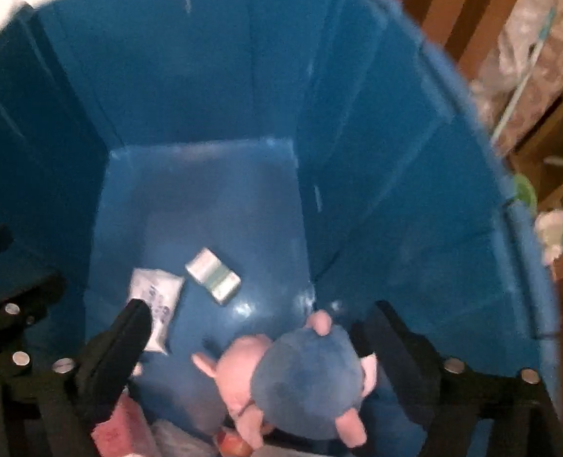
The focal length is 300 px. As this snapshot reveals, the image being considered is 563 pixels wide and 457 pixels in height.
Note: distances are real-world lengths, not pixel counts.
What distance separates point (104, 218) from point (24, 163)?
144mm

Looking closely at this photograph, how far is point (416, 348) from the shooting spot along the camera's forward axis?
8.3 cm

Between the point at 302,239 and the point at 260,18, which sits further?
the point at 302,239

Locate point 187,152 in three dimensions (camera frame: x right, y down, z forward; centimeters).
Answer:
(-12.2, -9.9, 36.7)

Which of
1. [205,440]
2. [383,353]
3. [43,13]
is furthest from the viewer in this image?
[205,440]

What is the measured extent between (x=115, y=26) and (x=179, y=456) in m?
0.45

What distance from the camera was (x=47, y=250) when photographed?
23.4 centimetres

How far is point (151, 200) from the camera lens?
1.126ft

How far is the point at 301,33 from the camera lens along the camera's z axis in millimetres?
242

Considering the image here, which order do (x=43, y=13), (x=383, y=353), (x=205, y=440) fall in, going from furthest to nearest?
(x=205, y=440)
(x=43, y=13)
(x=383, y=353)

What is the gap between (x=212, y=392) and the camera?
288 mm

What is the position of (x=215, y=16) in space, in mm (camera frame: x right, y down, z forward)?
(-57, -191, 215)

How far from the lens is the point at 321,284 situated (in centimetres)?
30.6

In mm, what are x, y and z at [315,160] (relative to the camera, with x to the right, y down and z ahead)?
(36, -70, 305)

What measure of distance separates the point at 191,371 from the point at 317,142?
28.0 centimetres

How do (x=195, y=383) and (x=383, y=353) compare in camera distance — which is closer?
(x=383, y=353)

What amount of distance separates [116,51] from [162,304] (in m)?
0.27

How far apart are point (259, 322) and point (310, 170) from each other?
175mm

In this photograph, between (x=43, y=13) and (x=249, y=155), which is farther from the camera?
(x=249, y=155)

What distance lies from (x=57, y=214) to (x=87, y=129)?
4.63 inches

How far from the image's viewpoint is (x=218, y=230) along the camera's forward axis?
341 millimetres

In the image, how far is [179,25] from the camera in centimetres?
21.8

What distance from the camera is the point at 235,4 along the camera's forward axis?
20.7 cm
